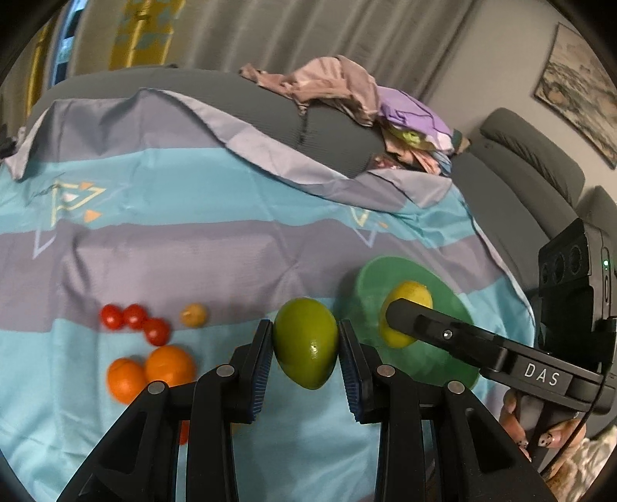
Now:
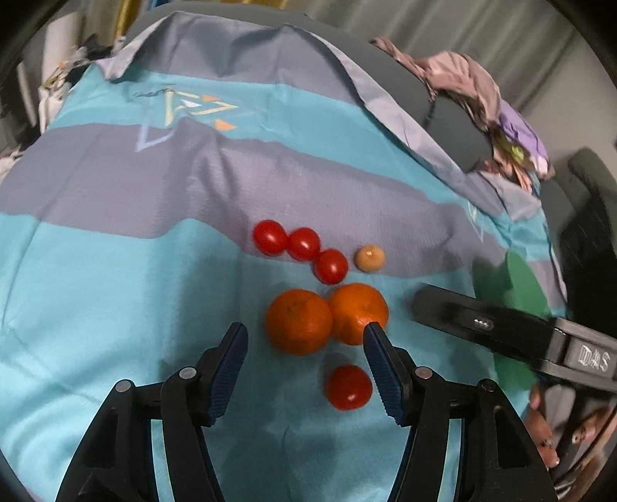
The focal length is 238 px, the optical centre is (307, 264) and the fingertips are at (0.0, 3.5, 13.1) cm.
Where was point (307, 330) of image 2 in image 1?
[123, 388]
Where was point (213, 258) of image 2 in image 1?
[74, 343]
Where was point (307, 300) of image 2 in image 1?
[121, 366]
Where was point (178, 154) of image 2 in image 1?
[55, 259]
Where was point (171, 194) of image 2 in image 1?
[52, 296]
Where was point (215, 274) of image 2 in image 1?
[77, 354]
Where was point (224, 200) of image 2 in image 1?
[80, 295]
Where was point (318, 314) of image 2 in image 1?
[127, 377]
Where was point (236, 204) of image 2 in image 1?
[90, 295]
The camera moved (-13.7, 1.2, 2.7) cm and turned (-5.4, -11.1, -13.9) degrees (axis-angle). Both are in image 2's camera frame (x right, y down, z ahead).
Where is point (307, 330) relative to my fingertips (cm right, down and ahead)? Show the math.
In image 1: (123, 388)
Lens distortion: too large to triangulate
Estimated depth ≈ 13.3 cm
Right of the camera = (x - centre x) × depth / focal length = (307 - 307) × 13.3 / 238 = 0.0 cm
Down from the camera = (y - centre y) × depth / focal length = (330 - 264) × 13.3 / 238 = 3.7 cm
From the fingertips = (right, down, depth) - fingertips = (0.0, 3.7, 13.3) - (0.0, 3.5, 13.1) = (0.0, 0.2, 0.2) cm
Would the fingertips close on that exact spot? yes
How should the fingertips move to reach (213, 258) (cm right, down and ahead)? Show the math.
In image 1: (74, 343)
Lens distortion: too large to triangulate
Estimated depth ≈ 15.2 cm
Right of the camera ≈ -6.4 cm
Down from the camera ≈ -0.5 cm
From the fingertips = (right, down, depth) - fingertips = (-6.4, -0.5, 15.2) - (0.0, 3.5, 13.1) = (-6.4, -4.0, 2.1) cm
Would the fingertips close on that exact spot? no
